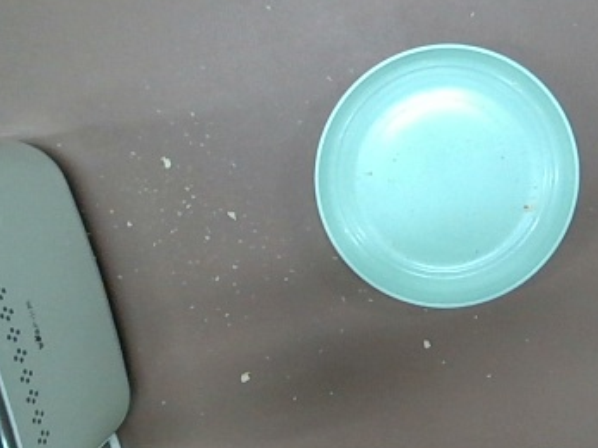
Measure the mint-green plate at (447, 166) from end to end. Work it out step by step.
Real size ≈ 20.0 cm
Endpoints: (447, 45), (447, 307)
Size in pixels = 307 − 45 = 262 px
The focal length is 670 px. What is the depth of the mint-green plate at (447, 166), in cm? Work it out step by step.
Distance from the camera = focal length × real size ÷ size in pixels = 670 × 20.0 ÷ 262 = 51.1 cm
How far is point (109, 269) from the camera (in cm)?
53.5
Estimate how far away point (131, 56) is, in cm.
51.3
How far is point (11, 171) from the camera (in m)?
0.444
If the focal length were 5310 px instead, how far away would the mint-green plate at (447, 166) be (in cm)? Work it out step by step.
Distance from the camera = focal length × real size ÷ size in pixels = 5310 × 20.0 ÷ 262 = 405.3 cm
